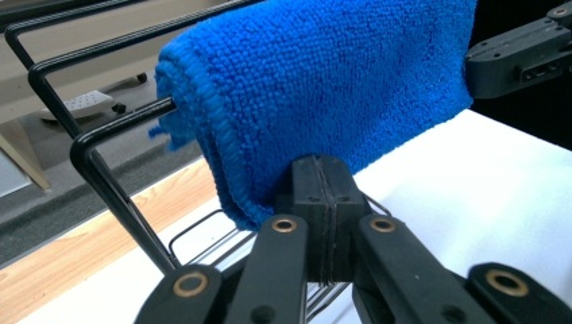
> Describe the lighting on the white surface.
Bright, nearly washed out on the right.
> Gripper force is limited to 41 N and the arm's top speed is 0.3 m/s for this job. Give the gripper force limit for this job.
41 N
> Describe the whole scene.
A blue cloth hangs on a black wire rack above a white surface, with black gripper fingers reaching up to its lower edge. Another black robot part is at the right edge. A strip of light wood, grey carpet and some pale furniture are visible in the background on the left.
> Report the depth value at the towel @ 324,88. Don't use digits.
one hundred sixteen millimetres
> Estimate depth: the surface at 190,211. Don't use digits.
three hundred seventy-nine millimetres
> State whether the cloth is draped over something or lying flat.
The cloth is draped over a bar of the wire rack.
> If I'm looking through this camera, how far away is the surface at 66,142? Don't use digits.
one thousand four hundred forty-three millimetres
